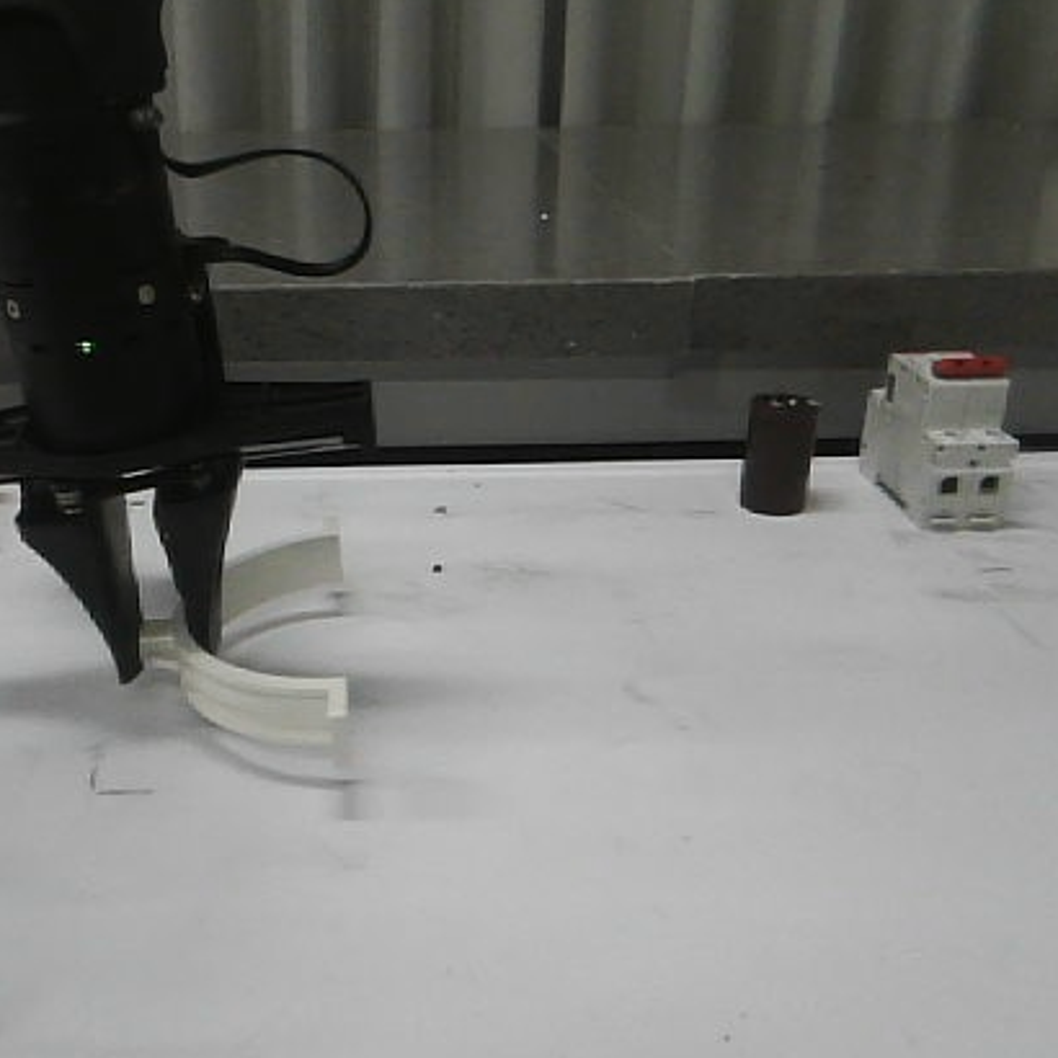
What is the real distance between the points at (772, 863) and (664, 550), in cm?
21.3
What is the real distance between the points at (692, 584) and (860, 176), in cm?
95.8
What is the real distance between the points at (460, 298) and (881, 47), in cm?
88.2
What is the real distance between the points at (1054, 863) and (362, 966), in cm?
20.2
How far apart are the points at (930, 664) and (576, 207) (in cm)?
85.3
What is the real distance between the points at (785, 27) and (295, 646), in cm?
103.2
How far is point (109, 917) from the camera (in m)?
0.350
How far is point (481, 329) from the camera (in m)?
0.623
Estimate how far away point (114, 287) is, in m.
0.364
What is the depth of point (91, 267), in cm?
35.9
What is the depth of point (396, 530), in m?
0.590
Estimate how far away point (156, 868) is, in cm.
36.8
